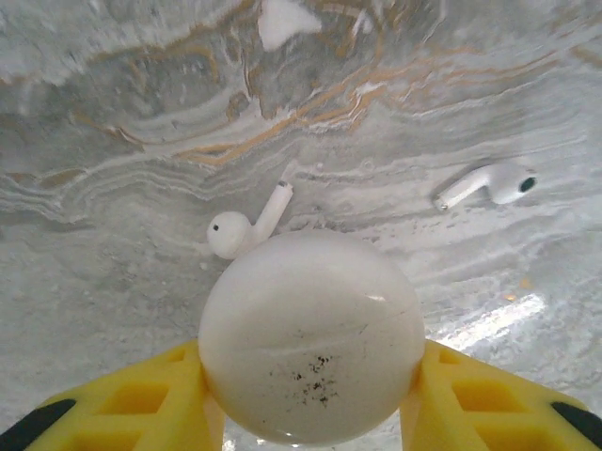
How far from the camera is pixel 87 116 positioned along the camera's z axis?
125 mm

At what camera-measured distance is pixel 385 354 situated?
0.236 ft

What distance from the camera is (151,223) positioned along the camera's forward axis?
12.7 cm

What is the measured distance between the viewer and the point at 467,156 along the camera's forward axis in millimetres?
132

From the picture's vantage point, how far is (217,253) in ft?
0.40

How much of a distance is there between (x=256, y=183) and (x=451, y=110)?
74 millimetres

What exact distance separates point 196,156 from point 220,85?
26 millimetres

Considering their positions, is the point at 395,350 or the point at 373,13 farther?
the point at 373,13

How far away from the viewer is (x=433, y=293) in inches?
5.20

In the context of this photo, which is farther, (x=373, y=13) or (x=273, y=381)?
(x=373, y=13)

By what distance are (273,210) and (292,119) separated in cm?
3.3

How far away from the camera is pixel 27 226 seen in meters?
0.12

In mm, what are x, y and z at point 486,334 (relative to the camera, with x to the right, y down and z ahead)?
(66, 39, 133)

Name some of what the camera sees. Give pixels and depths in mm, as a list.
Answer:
- round glossy white charging case (310, 328): 70 mm

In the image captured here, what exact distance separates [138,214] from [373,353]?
9.4 cm

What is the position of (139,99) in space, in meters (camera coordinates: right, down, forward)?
(-0.057, -0.044, 0.126)

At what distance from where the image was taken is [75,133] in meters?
0.12
